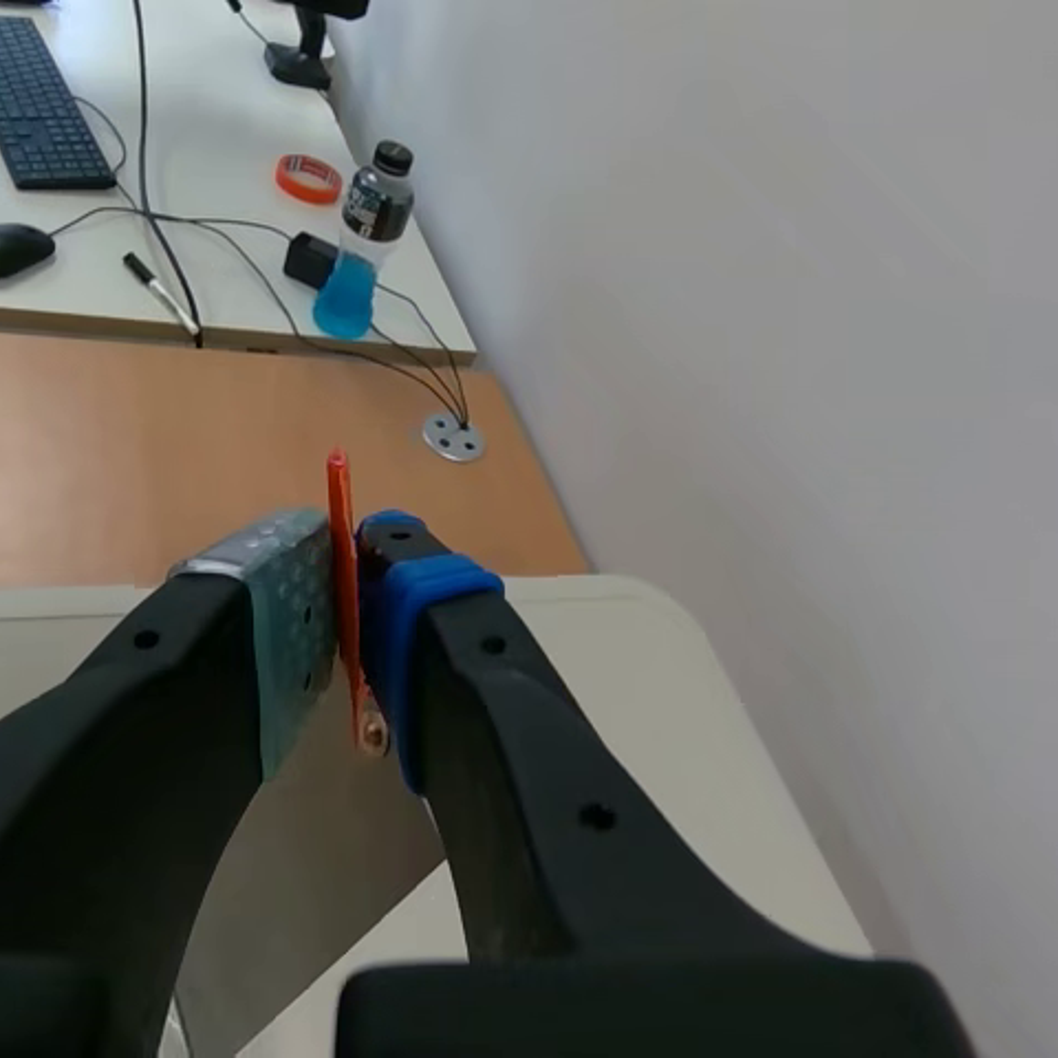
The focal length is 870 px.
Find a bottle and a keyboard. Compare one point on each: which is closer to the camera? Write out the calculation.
Bottle: at (380, 199), depth ≈ 87.0 cm
Keyboard: at (51, 153), depth ≈ 101.3 cm
Depths: 87.0 < 101.3
Answer: bottle
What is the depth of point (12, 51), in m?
1.123
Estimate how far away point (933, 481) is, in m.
0.572
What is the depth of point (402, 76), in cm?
126.0
